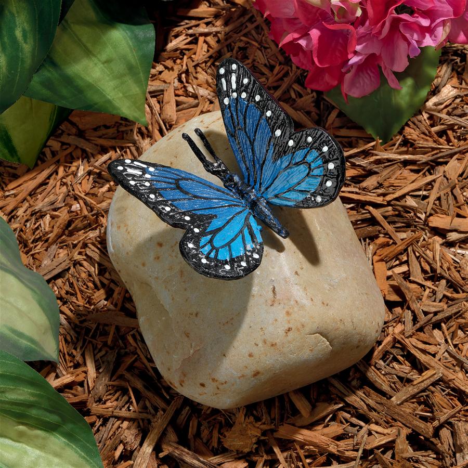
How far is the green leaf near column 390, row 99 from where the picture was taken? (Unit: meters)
0.565
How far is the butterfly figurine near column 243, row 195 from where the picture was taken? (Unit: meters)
0.468
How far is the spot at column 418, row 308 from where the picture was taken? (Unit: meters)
0.537
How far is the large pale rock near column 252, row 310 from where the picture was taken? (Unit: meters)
0.483
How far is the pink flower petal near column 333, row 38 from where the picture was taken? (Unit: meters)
0.505
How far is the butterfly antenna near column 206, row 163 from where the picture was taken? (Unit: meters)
0.476
